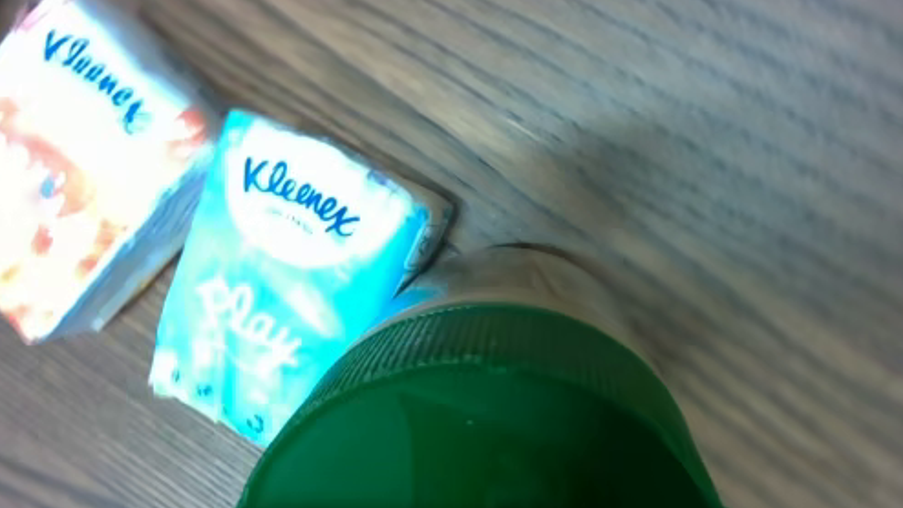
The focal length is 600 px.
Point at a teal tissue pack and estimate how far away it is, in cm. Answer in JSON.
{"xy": [317, 231], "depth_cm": 13.3}
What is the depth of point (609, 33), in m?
0.142
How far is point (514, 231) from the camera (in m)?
0.154
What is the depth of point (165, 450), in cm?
18.2
